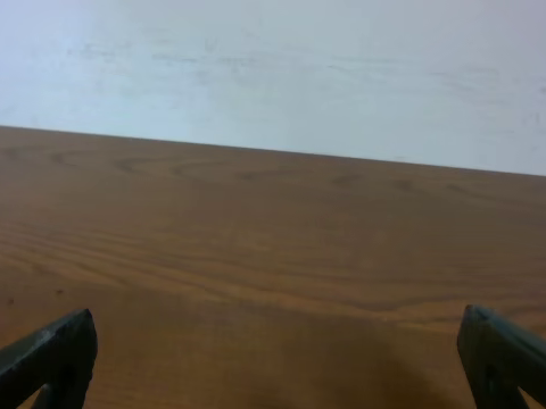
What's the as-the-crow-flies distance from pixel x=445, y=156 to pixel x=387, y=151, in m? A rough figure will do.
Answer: 0.09m
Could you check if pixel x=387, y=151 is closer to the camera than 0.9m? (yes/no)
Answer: yes
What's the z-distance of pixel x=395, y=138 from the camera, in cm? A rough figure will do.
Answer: 57cm
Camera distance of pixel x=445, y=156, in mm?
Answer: 570mm
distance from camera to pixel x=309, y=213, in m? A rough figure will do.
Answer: 0.45m
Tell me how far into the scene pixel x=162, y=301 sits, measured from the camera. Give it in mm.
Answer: 322mm
